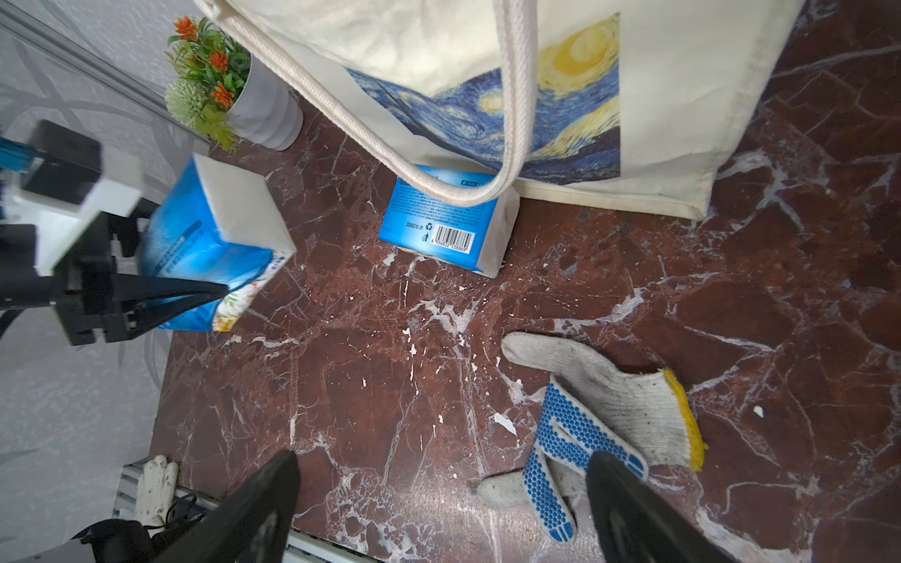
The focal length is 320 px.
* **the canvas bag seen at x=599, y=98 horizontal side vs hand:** right
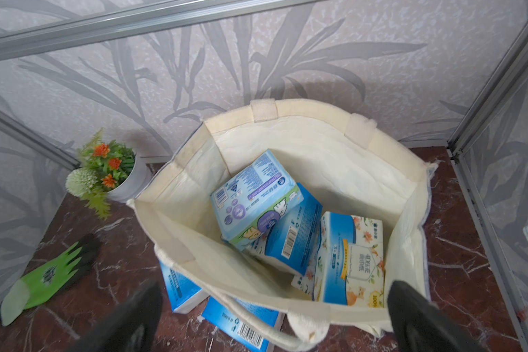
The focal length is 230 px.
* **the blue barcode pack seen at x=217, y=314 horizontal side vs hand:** left
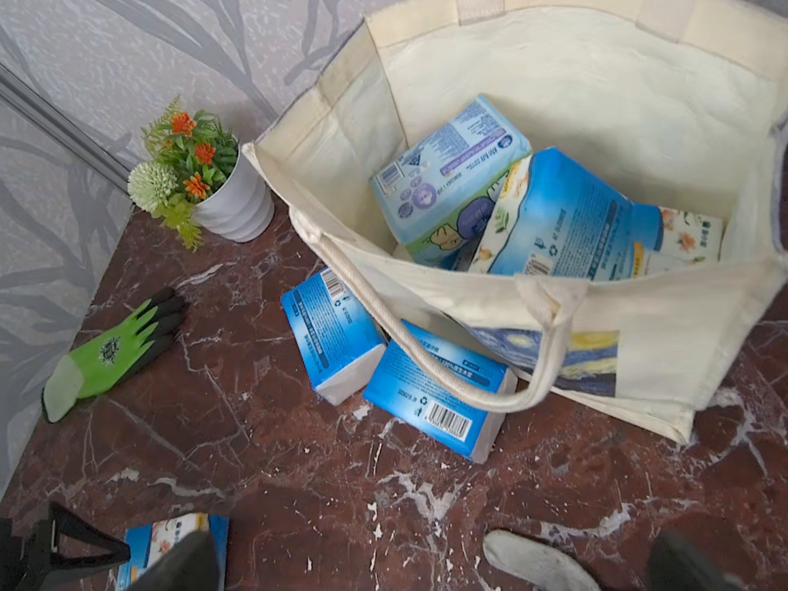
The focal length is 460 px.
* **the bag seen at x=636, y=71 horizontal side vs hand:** right
